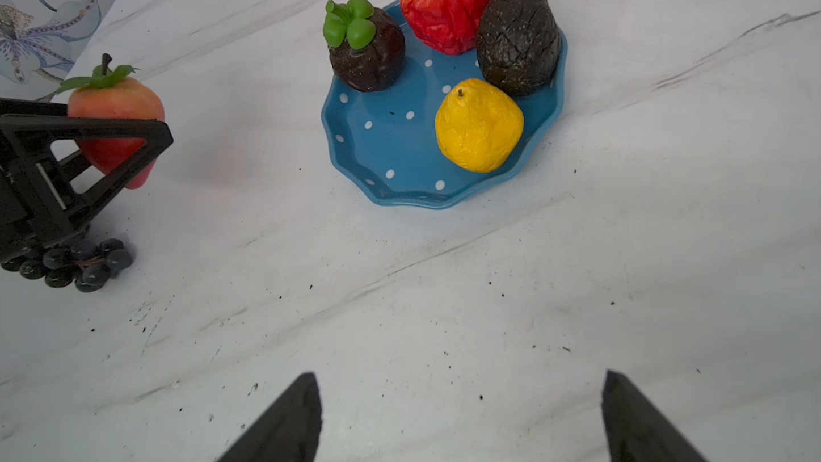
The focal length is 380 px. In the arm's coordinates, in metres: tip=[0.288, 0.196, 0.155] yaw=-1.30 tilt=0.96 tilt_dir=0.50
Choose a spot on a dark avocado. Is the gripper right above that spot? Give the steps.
Dark avocado: at (520, 46)
Spot straight below the gripper: (538, 395)
Offset right in the image ≈ 0.011 m (measured in the arm's xy plane; from this camera angle, the point appears left of the landing spot)
Offset up in the image ≈ 0.179 m
Image right, in the arm's axes = (cos(yaw), sin(yaw)) = (cos(-1.30), sin(-1.30)) = (0.267, -0.964)
Image up, in the arm's axes = (-sin(yaw), cos(yaw)) = (0.964, 0.267)
Move = offset right × image right + offset up × image up = 0.011 × (0.267, -0.964) + 0.179 × (0.964, 0.267) = (0.175, 0.037) m
New position = tip + move = (0.288, 0.196) + (0.175, 0.037) = (0.463, 0.233) m
Distance to move = √(0.175² + 0.037²) = 0.179 m
Lined up (within 0.02 m)? 0.179 ≥ 0.02, so no
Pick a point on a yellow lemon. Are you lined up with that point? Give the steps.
Yellow lemon: at (478, 120)
Spot straight below the gripper: (538, 395)
Offset right in the image ≈ -0.016 m
Offset up in the image ≈ 0.137 m
Image right, in the arm's axes = (cos(yaw), sin(yaw)) = (cos(-1.30), sin(-1.30)) = (0.267, -0.964)
Image up, in the arm's axes = (-sin(yaw), cos(yaw)) = (0.964, 0.267)
Move = offset right × image right + offset up × image up = -0.016 × (0.267, -0.964) + 0.137 × (0.964, 0.267) = (0.128, 0.052) m
New position = tip + move = (0.288, 0.196) + (0.128, 0.052) = (0.416, 0.248) m
Distance to move = √(0.128² + 0.052²) = 0.138 m
Lined up (within 0.02 m)? 0.138 ≥ 0.02, so no
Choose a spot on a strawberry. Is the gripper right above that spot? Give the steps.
Strawberry: at (111, 96)
Spot straight below the gripper: (538, 395)
Offset right in the image ≈ -0.256 m
Offset up in the image ≈ 0.163 m
Image right, in the arm's axes = (cos(yaw), sin(yaw)) = (cos(-1.30), sin(-1.30)) = (0.267, -0.964)
Image up, in the arm's axes = (-sin(yaw), cos(yaw)) = (0.964, 0.267)
Move = offset right × image right + offset up × image up = -0.256 × (0.267, -0.964) + 0.163 × (0.964, 0.267) = (0.089, 0.290) m
New position = tip + move = (0.288, 0.196) + (0.089, 0.290) = (0.377, 0.486) m
Distance to move = √(0.089² + 0.290²) = 0.303 m
Lined up (within 0.02 m)? 0.303 ≥ 0.02, so no
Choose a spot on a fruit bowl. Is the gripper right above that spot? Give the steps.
Fruit bowl: at (379, 126)
Spot straight below the gripper: (538, 395)
Offset right in the image ≈ -0.112 m
Offset up in the image ≈ 0.182 m
Image right, in the arm's axes = (cos(yaw), sin(yaw)) = (cos(-1.30), sin(-1.30)) = (0.267, -0.964)
Image up, in the arm's axes = (-sin(yaw), cos(yaw)) = (0.964, 0.267)
Move = offset right × image right + offset up × image up = -0.112 × (0.267, -0.964) + 0.182 × (0.964, 0.267) = (0.146, 0.157) m
New position = tip + move = (0.288, 0.196) + (0.146, 0.157) = (0.434, 0.353) m
Distance to move = √(0.146² + 0.157²) = 0.214 m
Lined up (within 0.02 m)? 0.214 ≥ 0.02, so no
